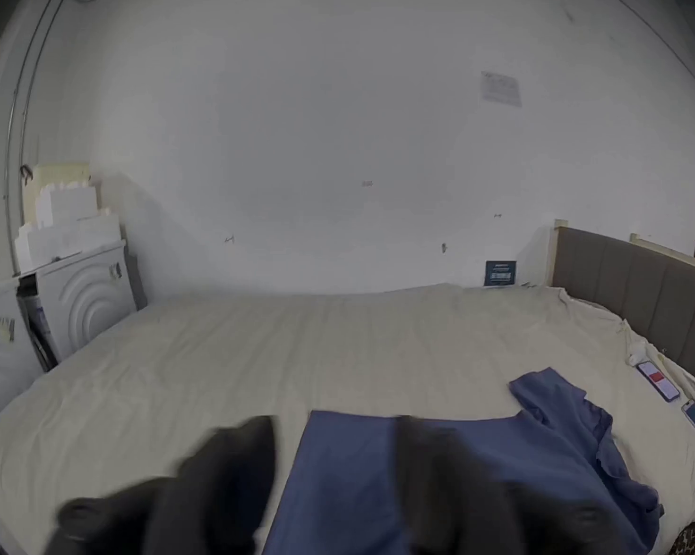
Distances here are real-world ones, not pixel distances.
The spot at pixel (140, 348) and the spot at pixel (380, 424) are 76.6cm apart.
Behind the spot at pixel (427, 377), at a greater camera distance, sits the spot at pixel (187, 182), by 55.9cm.
Taking depth into account, the spot at pixel (187, 182) and the spot at pixel (245, 125) are 39.1cm apart.
The range from the camera to the spot at pixel (464, 202) is 111.1cm.
The estimated distance from the spot at pixel (464, 202) to the spot at pixel (427, 377) is 87.2cm.
